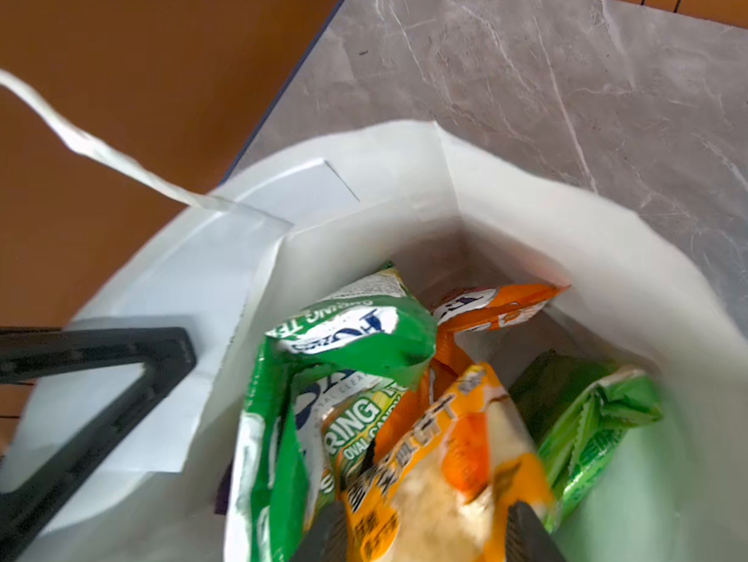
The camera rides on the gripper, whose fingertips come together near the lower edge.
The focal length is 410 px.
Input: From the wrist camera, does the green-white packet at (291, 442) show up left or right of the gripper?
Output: Left.
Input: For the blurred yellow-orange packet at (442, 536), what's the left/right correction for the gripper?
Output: Right: 5 millimeters.
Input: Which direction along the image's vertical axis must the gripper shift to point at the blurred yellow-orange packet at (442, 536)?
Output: Down.
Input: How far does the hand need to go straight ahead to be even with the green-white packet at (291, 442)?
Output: 36 millimeters.
